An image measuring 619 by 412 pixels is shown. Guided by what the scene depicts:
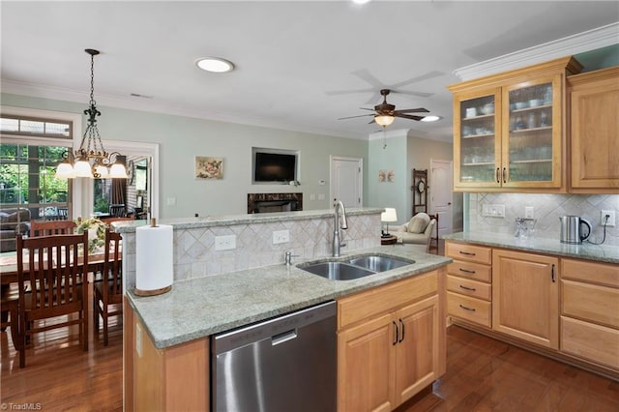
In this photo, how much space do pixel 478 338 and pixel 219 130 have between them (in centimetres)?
472

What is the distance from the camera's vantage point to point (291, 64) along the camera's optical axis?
3.21 m

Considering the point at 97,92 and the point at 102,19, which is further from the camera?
the point at 97,92

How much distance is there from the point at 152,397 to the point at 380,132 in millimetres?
6873

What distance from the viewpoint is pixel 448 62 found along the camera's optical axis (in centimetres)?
312

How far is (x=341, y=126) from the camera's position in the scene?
254 inches

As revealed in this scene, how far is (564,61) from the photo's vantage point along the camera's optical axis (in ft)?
8.00

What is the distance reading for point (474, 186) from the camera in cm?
306

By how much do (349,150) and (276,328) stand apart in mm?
6319

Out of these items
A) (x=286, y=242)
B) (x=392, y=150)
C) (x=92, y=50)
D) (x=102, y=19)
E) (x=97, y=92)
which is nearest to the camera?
(x=286, y=242)

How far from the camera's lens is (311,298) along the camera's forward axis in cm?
141

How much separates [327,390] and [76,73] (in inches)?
160

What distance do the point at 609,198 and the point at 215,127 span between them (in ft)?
16.6

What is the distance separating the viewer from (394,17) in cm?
232

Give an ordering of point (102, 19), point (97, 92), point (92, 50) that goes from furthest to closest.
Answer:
1. point (97, 92)
2. point (92, 50)
3. point (102, 19)

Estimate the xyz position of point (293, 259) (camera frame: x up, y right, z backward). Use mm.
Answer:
(-345, -103, -2023)

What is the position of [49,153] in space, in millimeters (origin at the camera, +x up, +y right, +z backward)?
(685, -3374, -4086)

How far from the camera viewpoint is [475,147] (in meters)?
3.09

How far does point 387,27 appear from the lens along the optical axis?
97.0 inches

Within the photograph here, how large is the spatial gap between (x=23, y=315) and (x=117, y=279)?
0.66 meters

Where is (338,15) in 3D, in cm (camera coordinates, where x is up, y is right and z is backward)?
(139, 22, -231)

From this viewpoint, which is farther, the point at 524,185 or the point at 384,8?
the point at 524,185

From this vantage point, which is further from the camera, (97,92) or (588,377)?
(97,92)
